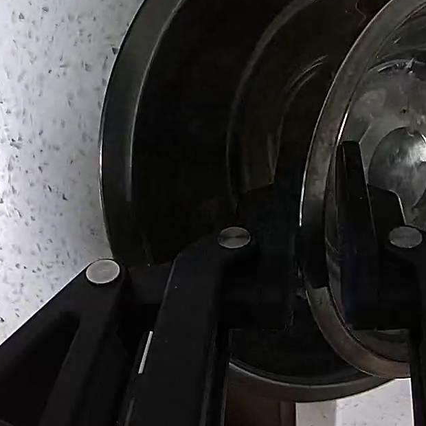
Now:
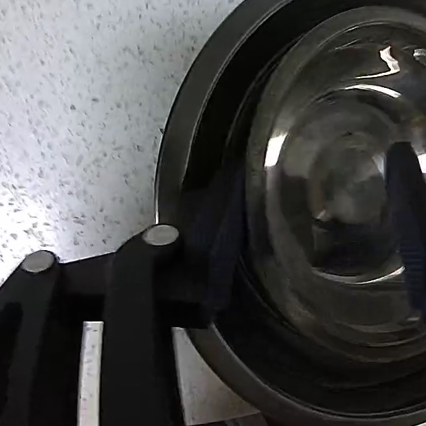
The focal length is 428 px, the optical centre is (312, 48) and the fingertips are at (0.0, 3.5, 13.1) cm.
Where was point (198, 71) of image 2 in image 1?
out of view
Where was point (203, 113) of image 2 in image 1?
[163, 36]
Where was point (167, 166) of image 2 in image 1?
[118, 91]
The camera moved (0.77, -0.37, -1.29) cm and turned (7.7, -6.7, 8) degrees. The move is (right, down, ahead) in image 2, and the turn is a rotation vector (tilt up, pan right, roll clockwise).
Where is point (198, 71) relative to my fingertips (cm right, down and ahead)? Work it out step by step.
Match in image 1: out of view, so can't triangulate
Estimated depth: about 12.0 cm
Right of the camera = (x - centre x) * depth / focal length = (198 - 312) * 12.0 / 428 = -3.2 cm
Down from the camera = (y - centre y) * depth / focal length = (71 - 48) * 12.0 / 428 = 0.6 cm
Offset = (right, down, depth) - fingertips = (-3.2, 0.6, 12.0) - (0.0, 3.5, 13.1) = (-3.2, -2.9, -1.1) cm
Is that point where the fingertips would close? no
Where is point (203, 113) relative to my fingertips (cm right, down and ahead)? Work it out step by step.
Match in image 1: (163, 36)
Lens distortion: small
With the camera's turn undone = (163, 36) rotated by (-7.7, 6.7, -8) degrees = (220, 110)
Parallax in x = 220 - 203 = 17 px
Pixels from centre = 220 - 312 = -92 px
Depth = (focal length * move right - pixels from centre * move ahead) / parallax = (428 * 0.77 - (-92) * (-1.29)) / 17 = (329.56 - 118.68) / 17 = 210.88 / 17 = 12.4 cm
Right of the camera = (x - centre x) * depth / focal length = (203 - 312) * 12.4 / 428 = -3.2 cm
Down from the camera = (y - centre y) * depth / focal length = (113 - 48) * 12.4 / 428 = 1.9 cm
Offset = (right, down, depth) - fingertips = (-3.2, 1.9, 12.4) - (0.0, 3.5, 13.1) = (-3.2, -1.6, -0.7) cm
Is that point where the fingertips would close? maybe
